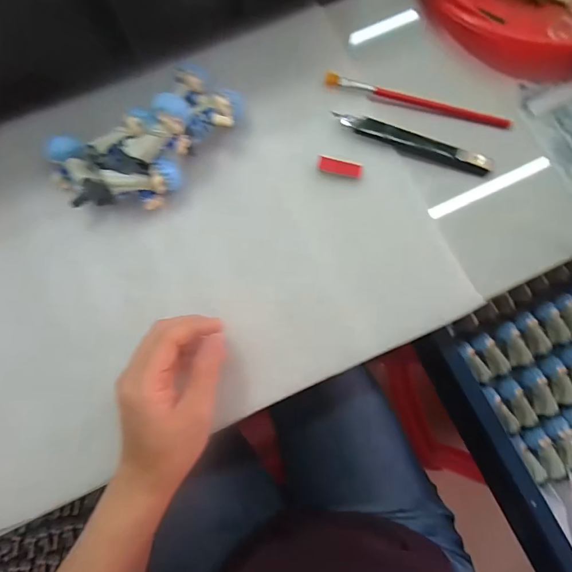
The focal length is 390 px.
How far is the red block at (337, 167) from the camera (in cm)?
33.5
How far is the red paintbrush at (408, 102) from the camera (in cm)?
34.9
